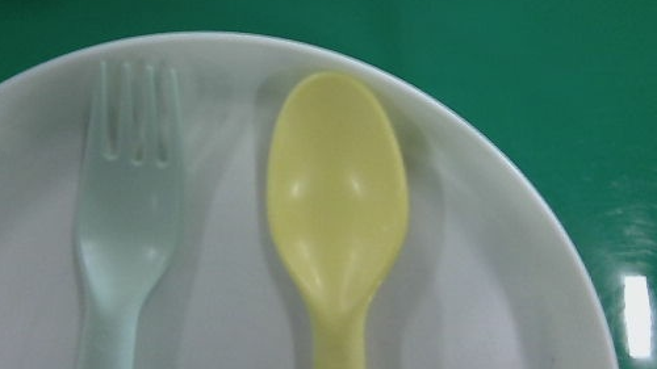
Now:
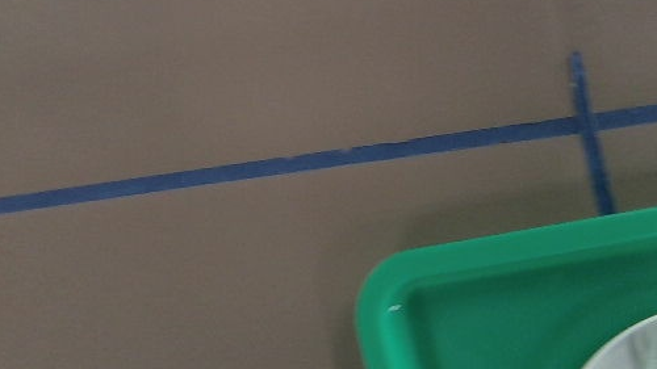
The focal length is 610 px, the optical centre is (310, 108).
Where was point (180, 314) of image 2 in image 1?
out of view
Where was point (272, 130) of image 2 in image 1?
out of view
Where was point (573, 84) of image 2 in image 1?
out of view
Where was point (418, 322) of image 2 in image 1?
out of view
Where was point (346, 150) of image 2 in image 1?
out of view
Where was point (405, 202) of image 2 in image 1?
out of view
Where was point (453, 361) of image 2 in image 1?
out of view
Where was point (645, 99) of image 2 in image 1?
out of view
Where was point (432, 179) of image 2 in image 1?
out of view
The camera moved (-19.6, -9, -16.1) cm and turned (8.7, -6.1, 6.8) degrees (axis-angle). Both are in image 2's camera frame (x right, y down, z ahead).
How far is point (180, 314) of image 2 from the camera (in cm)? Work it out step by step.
In image 1: out of view, so can't triangulate
Estimated depth ≈ 35.6 cm
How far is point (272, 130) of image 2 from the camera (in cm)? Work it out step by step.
In image 1: out of view, so can't triangulate
Estimated depth ≈ 35.9 cm
